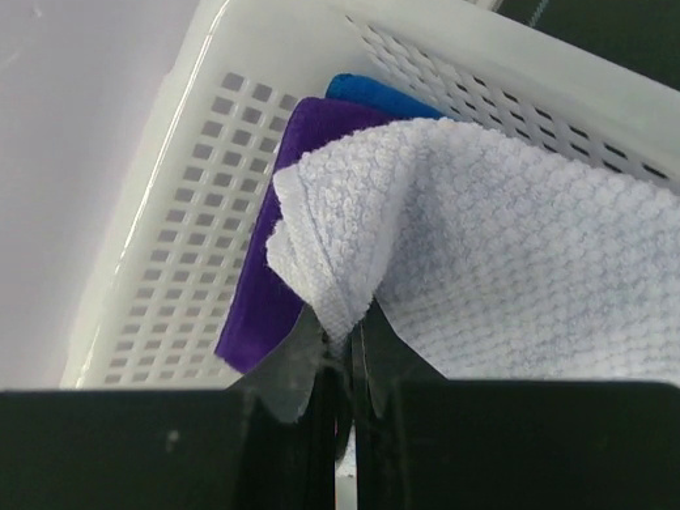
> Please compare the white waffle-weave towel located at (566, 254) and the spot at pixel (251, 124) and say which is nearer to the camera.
The white waffle-weave towel located at (566, 254).
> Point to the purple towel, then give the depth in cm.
(264, 300), 22.0 centimeters
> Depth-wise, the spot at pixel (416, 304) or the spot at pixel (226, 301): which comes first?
The spot at pixel (416, 304).
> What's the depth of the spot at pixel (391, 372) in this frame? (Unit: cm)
Roughly 8.8 centimeters.
